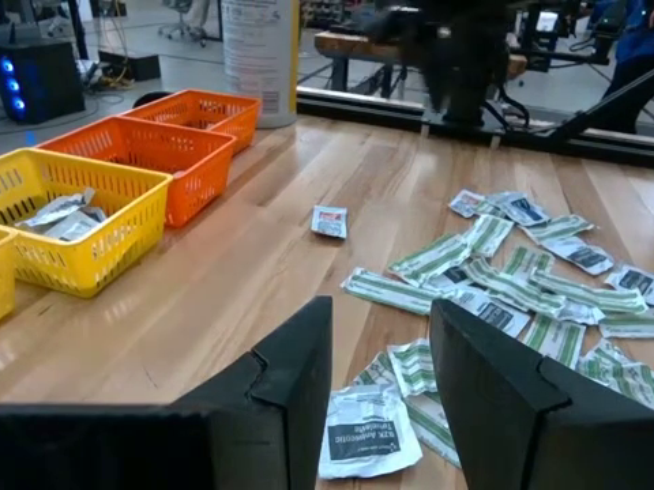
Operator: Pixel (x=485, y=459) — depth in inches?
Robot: approx. 2.9 inches
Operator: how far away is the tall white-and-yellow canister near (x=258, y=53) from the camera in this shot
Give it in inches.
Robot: approx. 24.1 inches
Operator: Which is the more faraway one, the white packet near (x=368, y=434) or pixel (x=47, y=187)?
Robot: pixel (x=47, y=187)
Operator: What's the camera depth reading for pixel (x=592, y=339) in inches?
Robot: approx. 12.1 inches
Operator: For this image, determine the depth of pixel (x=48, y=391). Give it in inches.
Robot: approx. 10.0 inches
